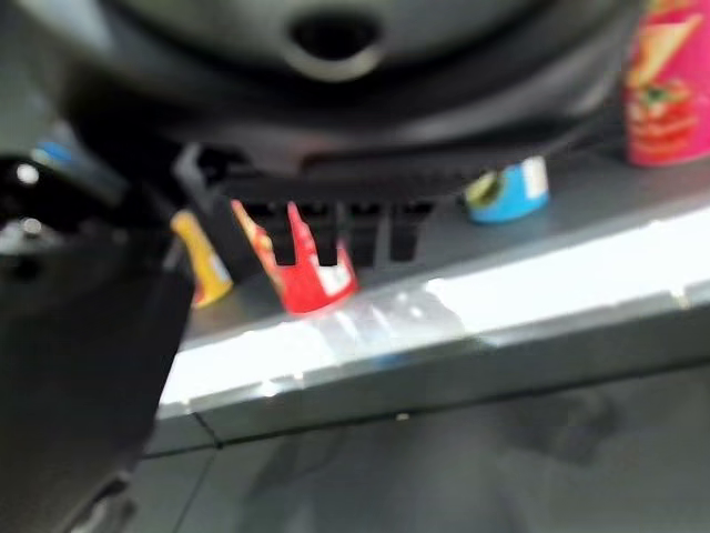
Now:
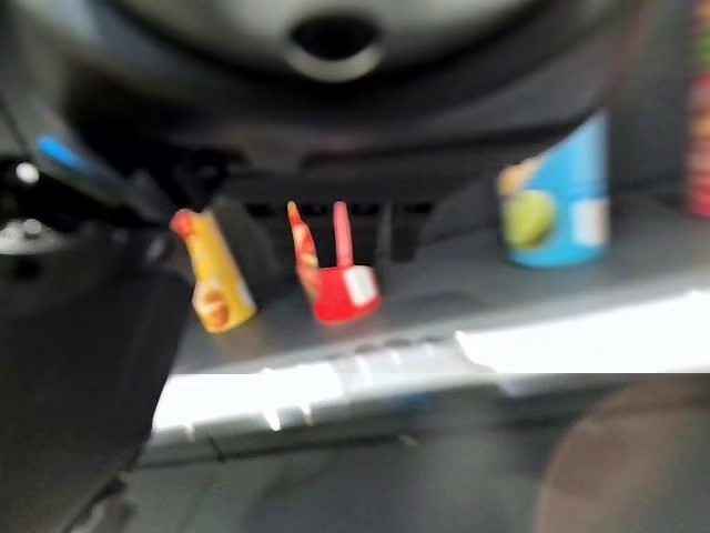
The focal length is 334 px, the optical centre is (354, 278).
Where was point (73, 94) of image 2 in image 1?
on the gripper
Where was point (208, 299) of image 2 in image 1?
hidden
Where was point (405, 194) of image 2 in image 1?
on the gripper
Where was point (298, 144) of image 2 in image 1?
on the gripper
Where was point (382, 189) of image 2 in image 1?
on the gripper
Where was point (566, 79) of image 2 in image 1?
on the gripper
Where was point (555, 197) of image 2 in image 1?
hidden
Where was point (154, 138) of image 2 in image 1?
on the gripper
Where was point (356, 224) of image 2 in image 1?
on the gripper
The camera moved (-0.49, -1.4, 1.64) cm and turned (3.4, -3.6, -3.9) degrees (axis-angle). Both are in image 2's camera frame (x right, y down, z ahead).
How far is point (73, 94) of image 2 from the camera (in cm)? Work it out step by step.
In image 1: it moves with the camera, so can't triangulate
Depth ≈ 4.7 cm
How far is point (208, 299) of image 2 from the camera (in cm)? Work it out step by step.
In image 1: hidden, so can't triangulate
Depth ≈ 37.2 cm
